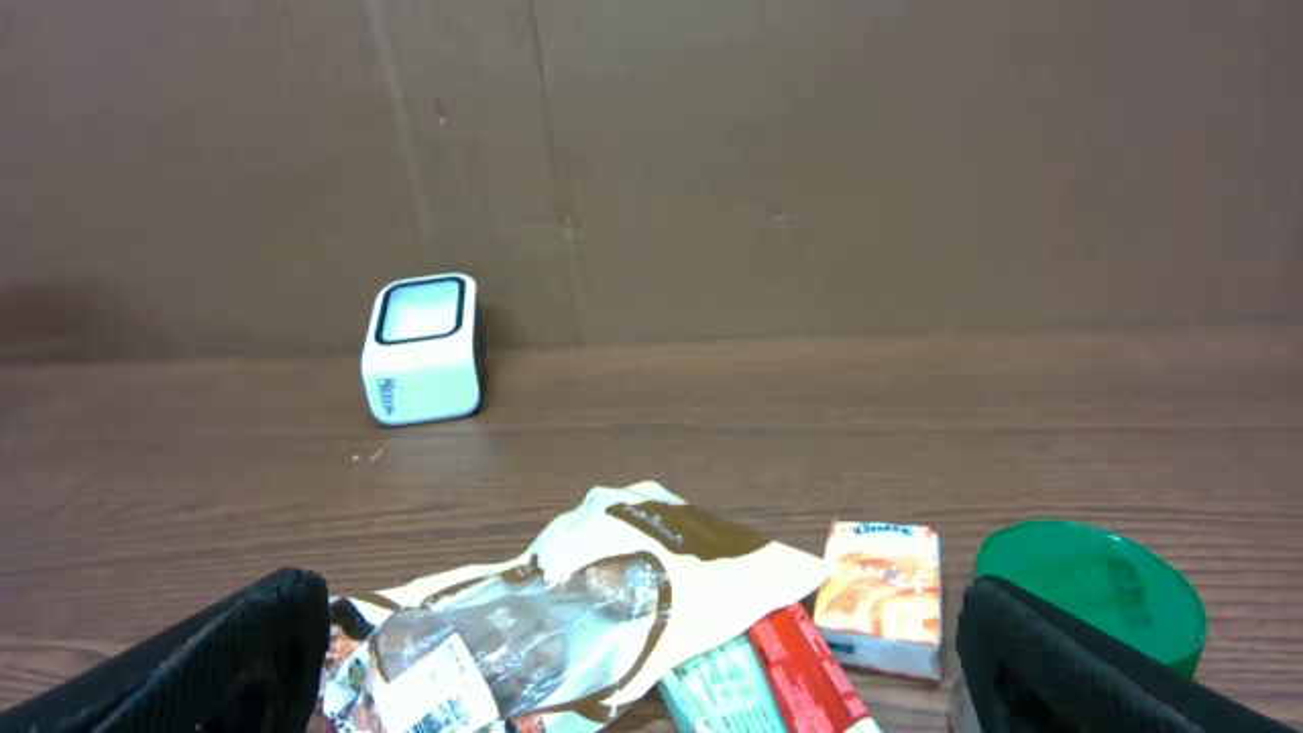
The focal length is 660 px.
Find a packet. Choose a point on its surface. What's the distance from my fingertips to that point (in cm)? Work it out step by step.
Where the fingertips would meet: pixel (644, 606), depth: about 9.5 cm
Packet: pixel (880, 593), depth: about 29.5 cm
Ahead = object depth - fingertip depth = 29.5 - 9.5 = 20.0 cm
Right of the fingertips: about 10.6 cm
Down from the fingertips: about 6.8 cm
Total distance = sqrt(ahead^2 + right^2 + down^2) = sqrt(20.0^2 + 10.6^2 + 6.8^2) = 23.6 cm
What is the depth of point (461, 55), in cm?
56.0
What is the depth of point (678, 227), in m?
0.59
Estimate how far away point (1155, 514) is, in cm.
35.8
